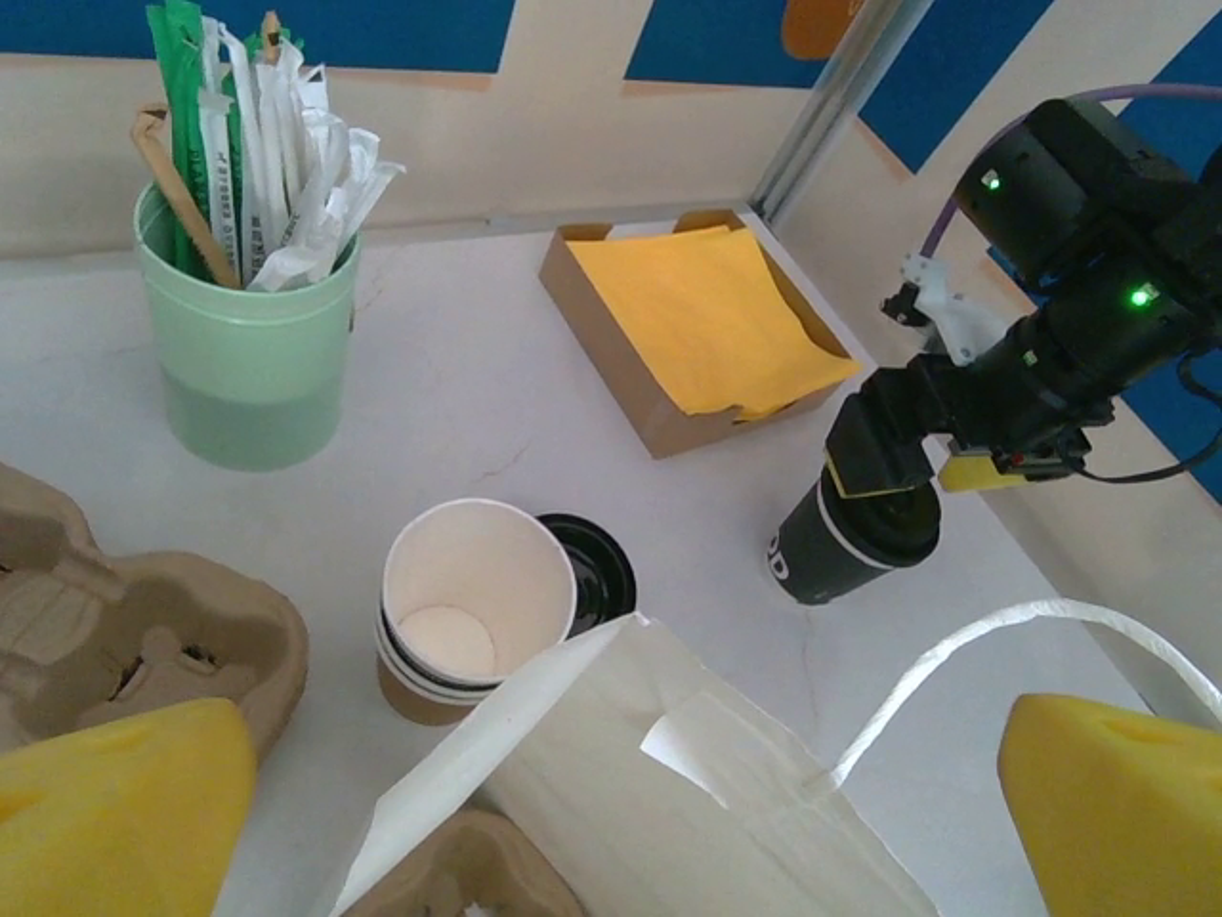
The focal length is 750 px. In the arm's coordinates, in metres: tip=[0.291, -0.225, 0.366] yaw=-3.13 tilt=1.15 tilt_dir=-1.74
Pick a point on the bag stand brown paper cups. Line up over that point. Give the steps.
Bag stand brown paper cups: pixel (468, 612)
Spot straight below the gripper: below the picture
Offset right in the picture ~ 0.027 m
Offset up in the picture ~ 0.171 m
Picture right, in the arm's axes = (cos(yaw), sin(yaw)) = (cos(-3.13), sin(-3.13)) = (-1.000, -0.012)
Picture up, in the arm's axes = (-sin(yaw), cos(yaw)) = (0.012, -1.000)
Move = offset right * picture right + offset up * picture up = 0.027 * (-1.000, -0.012) + 0.171 * (0.012, -1.000) = (-0.025, -0.171) m
Target = tip + move = (0.291, -0.225) + (-0.025, -0.171) = (0.266, -0.396) m
Length of the move = sqrt((-0.025)**2 + (-0.171)**2) = 0.173 m
Lined up already (within 0.02 m)? 0.173 >= 0.02, so no
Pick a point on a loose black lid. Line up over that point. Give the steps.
Loose black lid: pixel (596, 570)
Spot straight below the gripper: below the picture
Offset right in the picture ~ 0.103 m
Offset up in the picture ~ 0.210 m
Picture right, in the arm's axes = (cos(yaw), sin(yaw)) = (cos(-3.13), sin(-3.13)) = (-1.000, -0.012)
Picture up, in the arm's axes = (-sin(yaw), cos(yaw)) = (0.012, -1.000)
Move = offset right * picture right + offset up * picture up = 0.103 * (-1.000, -0.012) + 0.210 * (0.012, -1.000) = (-0.100, -0.211) m
Target = tip + move = (0.291, -0.225) + (-0.100, -0.211) = (0.191, -0.436) m
Length of the move = sqrt((-0.100)**2 + (-0.211)**2) = 0.233 m
Lined up already (within 0.02 m)? 0.233 >= 0.02, so no
